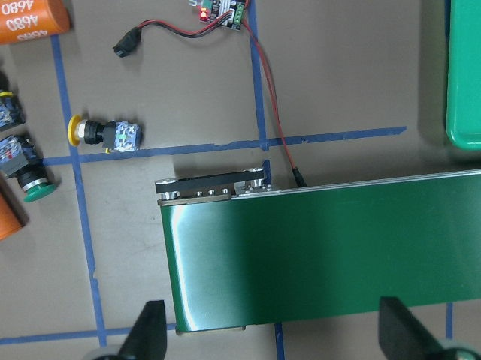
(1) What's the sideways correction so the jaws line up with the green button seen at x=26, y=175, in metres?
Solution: Left by 0.290m
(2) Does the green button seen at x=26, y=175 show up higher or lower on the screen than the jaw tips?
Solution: Higher
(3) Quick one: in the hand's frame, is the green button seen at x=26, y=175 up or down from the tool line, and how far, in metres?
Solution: Up by 0.034m
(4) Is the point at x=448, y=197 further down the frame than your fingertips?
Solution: No
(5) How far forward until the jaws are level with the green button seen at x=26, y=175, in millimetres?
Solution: 290mm
